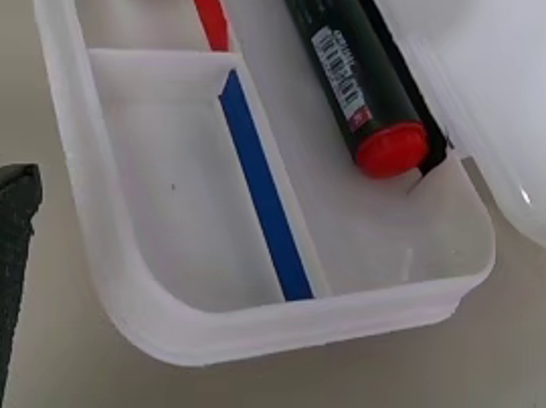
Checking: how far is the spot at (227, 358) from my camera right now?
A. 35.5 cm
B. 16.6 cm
B. 16.6 cm
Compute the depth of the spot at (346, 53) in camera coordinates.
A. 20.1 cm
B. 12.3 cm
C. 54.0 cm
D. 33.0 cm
A. 20.1 cm
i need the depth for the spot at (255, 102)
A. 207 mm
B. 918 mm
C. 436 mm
A. 207 mm
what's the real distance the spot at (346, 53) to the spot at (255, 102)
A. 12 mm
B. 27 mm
B. 27 mm
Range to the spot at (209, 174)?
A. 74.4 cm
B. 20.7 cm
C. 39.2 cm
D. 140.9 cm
B. 20.7 cm
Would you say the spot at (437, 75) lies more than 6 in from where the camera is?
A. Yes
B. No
A. Yes
